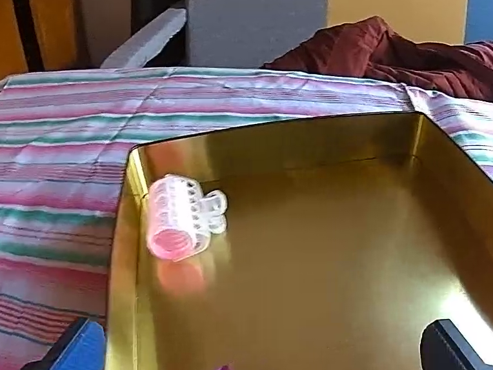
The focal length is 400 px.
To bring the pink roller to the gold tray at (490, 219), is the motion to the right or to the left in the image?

right

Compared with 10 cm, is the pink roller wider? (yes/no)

no

